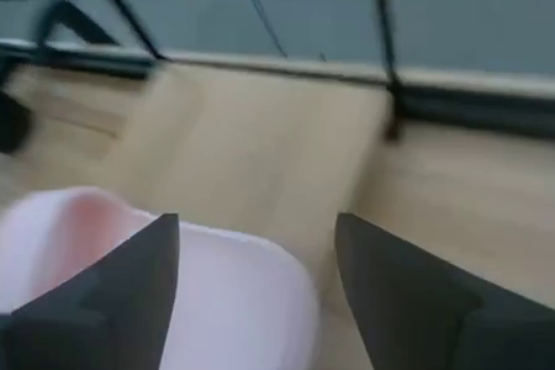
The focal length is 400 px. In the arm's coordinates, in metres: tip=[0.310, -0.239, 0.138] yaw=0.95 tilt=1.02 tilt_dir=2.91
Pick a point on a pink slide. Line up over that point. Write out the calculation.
Pink slide: at (243, 332)
Going straight down, the gripper lands at: (386, 312)
Offset right in the picture ≈ -0.049 m
Offset up in the picture ≈ -0.015 m
Picture right, in the arm's axes = (cos(yaw), sin(yaw)) = (cos(0.95), sin(0.95)) = (0.582, 0.813)
Picture up, in the arm's axes = (-sin(yaw), cos(yaw)) = (-0.813, 0.582)
Move = offset right · picture right + offset up · picture up = -0.049 · (0.582, 0.813) + (-0.015) · (-0.813, 0.582) = (-0.016, -0.049) m
Target = tip + move = (0.310, -0.239) + (-0.016, -0.049) = (0.294, -0.288) m
Distance to move = √((-0.016)² + (-0.049)²) = 0.052 m
Already lined up (within 0.02 m)? 0.052 ≥ 0.02, so no
